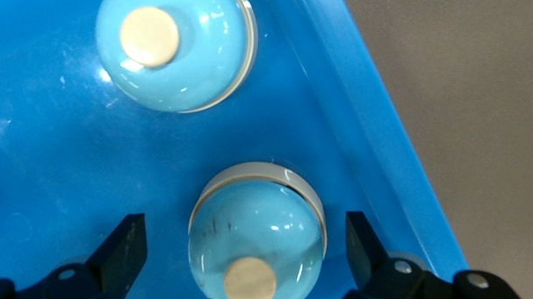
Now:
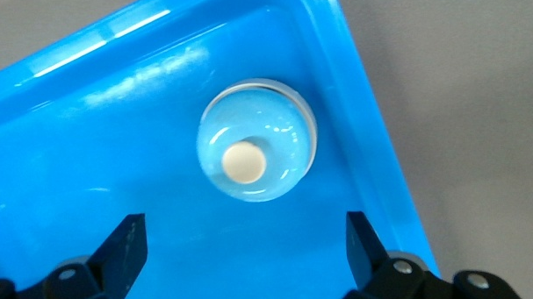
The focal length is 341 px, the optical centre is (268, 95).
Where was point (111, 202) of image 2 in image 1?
[8, 161]
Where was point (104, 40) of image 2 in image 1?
out of view
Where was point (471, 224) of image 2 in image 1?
[456, 125]
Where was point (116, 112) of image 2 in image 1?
[1, 36]
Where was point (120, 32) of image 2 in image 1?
out of view
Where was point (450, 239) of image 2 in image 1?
[435, 149]
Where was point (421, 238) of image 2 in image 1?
[397, 127]
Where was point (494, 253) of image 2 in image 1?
[488, 159]
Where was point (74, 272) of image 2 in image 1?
on the gripper
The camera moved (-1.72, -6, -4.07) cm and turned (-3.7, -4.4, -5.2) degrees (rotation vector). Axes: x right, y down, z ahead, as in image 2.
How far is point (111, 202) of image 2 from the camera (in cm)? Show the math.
Match in image 1: (8, 161)
Lens distortion: small
Without the rotation = (8, 161) rotated by (3.7, 4.4, 5.2) degrees = (45, 114)
Parallax in y = 114 - 202 = -88 px
Pixels from centre = 114 - 95 = 19 px
Depth = (focal length * move down - pixels from centre * move ahead) / parallax = (341 * (-6) - 19 * (-4.07)) / (-88) = (-2046 - (-77.33)) / (-88) = -1968.67 / (-88) = 22.4 cm
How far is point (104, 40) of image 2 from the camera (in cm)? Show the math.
Match in image 1: out of view, so can't triangulate
Estimated depth: about 16.1 cm
